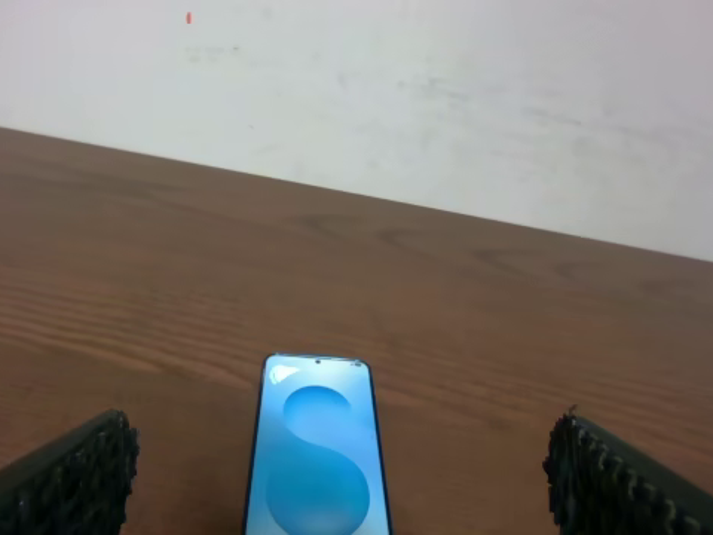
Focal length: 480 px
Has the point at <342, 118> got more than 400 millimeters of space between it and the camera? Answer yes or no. yes
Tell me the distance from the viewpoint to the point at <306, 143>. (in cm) 60.1 centimeters
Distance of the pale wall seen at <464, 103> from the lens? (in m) 0.566 meters
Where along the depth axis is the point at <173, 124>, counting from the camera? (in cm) 59.6 centimeters
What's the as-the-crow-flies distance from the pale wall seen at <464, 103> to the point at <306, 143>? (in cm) 19.5 centimeters
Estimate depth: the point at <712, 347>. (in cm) 47.4 centimeters
